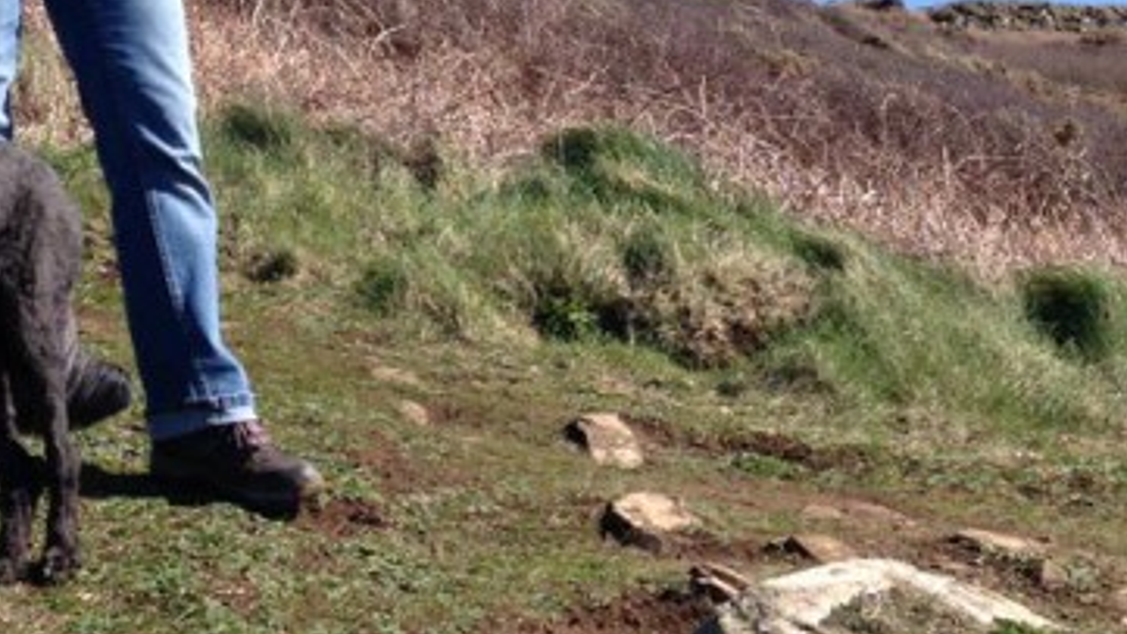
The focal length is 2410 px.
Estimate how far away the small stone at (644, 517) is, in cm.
637.1
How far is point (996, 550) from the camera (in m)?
6.441
